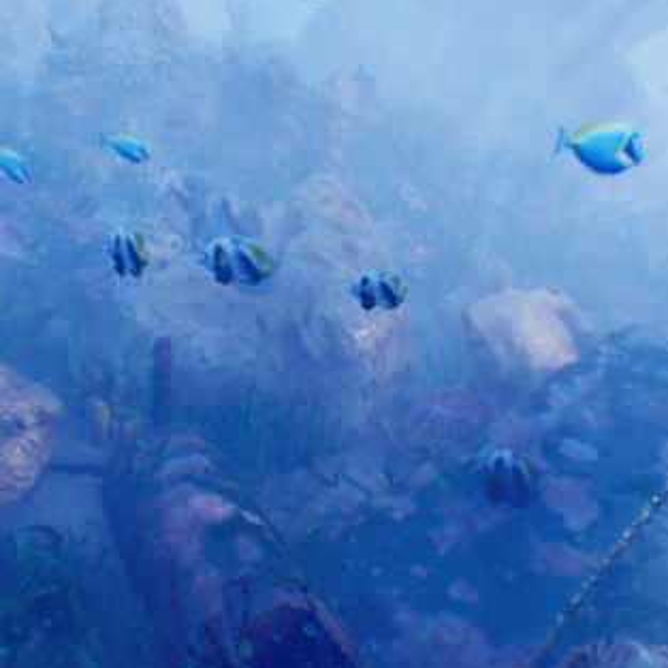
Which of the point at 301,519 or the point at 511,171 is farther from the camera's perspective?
the point at 511,171

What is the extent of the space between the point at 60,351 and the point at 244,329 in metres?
2.98

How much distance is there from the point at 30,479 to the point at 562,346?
770cm

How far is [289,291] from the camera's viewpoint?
34.8ft

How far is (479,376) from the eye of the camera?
10.8 metres

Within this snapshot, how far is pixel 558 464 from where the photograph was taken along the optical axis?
789cm

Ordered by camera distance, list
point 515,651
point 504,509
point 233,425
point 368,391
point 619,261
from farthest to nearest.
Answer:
point 619,261, point 368,391, point 233,425, point 504,509, point 515,651

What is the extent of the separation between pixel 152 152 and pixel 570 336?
11598mm

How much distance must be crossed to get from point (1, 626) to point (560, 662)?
14.0ft

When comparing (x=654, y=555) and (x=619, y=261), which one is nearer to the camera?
(x=654, y=555)

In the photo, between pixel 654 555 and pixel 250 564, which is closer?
pixel 250 564

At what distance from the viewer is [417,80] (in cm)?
2725

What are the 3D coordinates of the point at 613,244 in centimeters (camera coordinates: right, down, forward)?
(806, -257, 1960)

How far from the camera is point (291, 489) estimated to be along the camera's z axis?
29.4ft

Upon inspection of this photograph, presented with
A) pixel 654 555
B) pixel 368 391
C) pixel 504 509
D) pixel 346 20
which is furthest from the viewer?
pixel 346 20

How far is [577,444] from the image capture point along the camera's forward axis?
26.4 ft

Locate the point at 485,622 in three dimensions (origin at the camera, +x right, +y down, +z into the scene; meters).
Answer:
(1.46, 2.78, 6.54)

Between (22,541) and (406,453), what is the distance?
5331 mm

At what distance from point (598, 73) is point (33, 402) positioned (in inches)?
1043

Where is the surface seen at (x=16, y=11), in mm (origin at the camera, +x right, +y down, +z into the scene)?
(-10640, -10777, 23057)

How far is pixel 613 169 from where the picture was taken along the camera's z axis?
19.5 ft

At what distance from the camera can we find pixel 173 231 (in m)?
15.7

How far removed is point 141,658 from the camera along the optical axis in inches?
240
